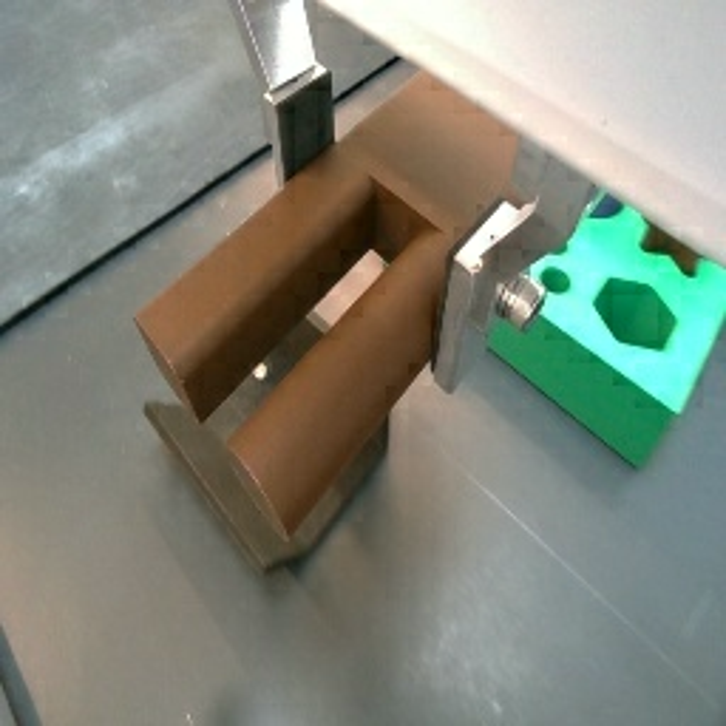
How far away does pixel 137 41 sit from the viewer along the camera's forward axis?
0.43m

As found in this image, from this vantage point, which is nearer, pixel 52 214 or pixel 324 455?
pixel 324 455

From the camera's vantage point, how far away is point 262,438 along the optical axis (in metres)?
0.10

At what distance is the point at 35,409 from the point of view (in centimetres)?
32.8

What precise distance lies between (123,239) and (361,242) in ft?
1.12

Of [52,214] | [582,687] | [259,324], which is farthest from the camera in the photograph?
[52,214]

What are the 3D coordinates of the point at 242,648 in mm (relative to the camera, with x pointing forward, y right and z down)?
(245, -63, 119)

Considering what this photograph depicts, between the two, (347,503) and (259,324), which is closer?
(259,324)

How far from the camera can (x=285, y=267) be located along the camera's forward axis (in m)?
0.13

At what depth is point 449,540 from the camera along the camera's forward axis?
0.27 metres

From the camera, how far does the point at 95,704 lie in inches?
9.19

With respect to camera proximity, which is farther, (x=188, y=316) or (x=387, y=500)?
(x=387, y=500)

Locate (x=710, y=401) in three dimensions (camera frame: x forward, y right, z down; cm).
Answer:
(31.6, 25.7, 2.1)

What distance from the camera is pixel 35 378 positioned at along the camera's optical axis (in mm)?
343

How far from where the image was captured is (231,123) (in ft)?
1.53

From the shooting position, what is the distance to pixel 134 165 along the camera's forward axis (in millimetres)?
418

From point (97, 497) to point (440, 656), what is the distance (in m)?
0.23

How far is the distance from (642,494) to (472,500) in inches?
4.34

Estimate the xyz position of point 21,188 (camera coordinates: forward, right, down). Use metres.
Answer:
(0.375, -0.285, -0.112)

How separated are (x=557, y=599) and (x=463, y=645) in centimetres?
5.9

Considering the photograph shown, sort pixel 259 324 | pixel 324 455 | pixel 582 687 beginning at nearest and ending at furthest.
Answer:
pixel 324 455 → pixel 259 324 → pixel 582 687

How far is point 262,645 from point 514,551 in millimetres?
154

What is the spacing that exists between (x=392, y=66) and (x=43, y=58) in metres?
0.39
